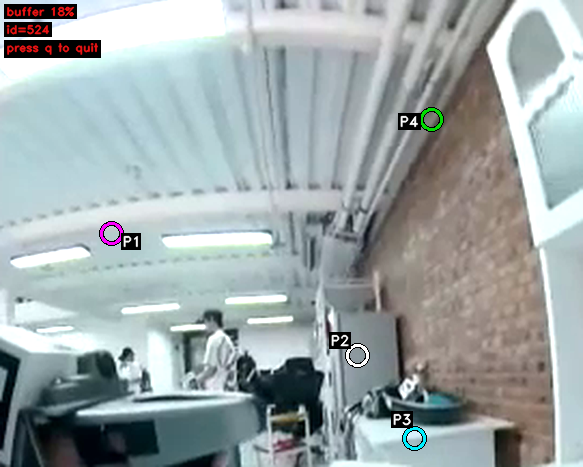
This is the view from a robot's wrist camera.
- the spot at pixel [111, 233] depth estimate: 4.1 metres
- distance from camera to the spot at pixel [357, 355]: 2.7 metres
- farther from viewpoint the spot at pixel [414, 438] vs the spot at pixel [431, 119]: the spot at pixel [431, 119]
